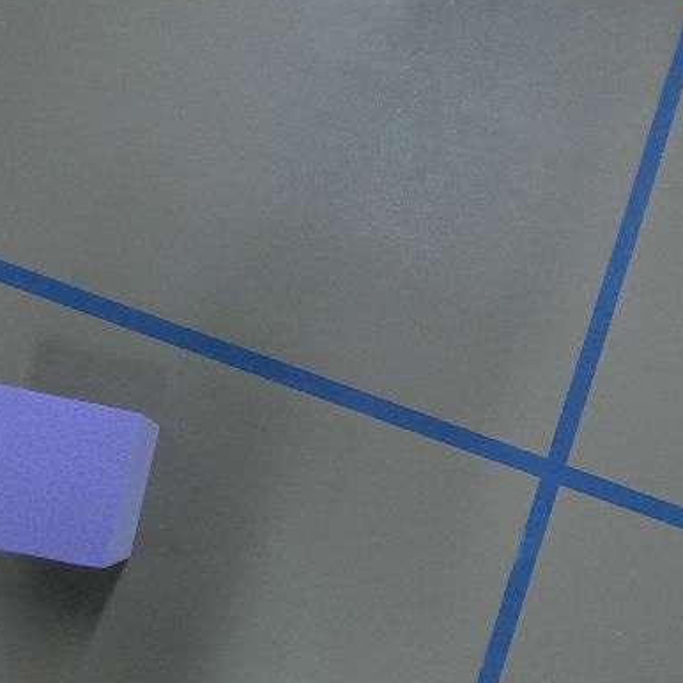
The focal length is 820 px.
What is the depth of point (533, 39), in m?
0.425
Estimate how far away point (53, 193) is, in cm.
38.5
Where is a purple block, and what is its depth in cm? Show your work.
Position in the image: (52, 480)
Edge pixels: (36, 554), (68, 399)
Size in pixels = sqrt((68 - 36)**2 + (554 - 399)**2) = 158 px
Actual size ~ 6.0 cm
Distance = focal length * actual size / size in pixels = 820 * 6.0 / 158 = 31.1 cm
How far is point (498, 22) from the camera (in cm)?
42.4
